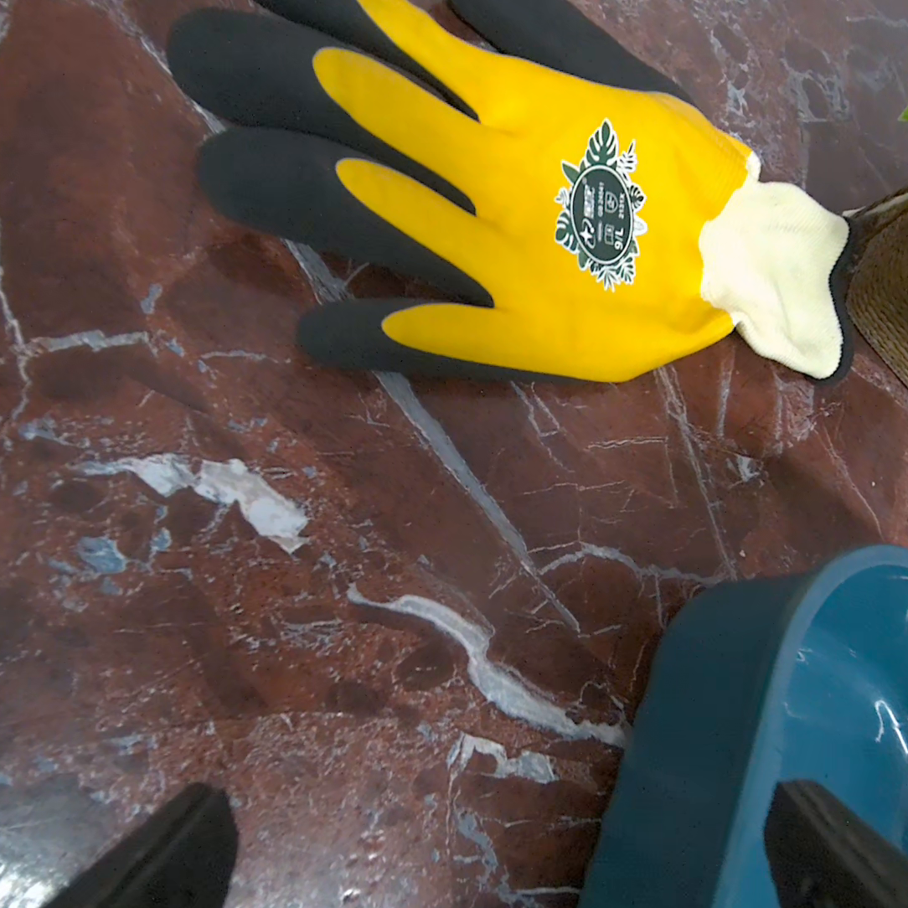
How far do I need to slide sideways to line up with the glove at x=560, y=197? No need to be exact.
right: 2 centimeters
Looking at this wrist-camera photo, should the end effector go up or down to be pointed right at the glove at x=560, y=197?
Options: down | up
up
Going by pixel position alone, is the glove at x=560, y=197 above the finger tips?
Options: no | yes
yes
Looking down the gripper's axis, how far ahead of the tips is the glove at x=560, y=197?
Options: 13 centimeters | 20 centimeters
13 centimeters
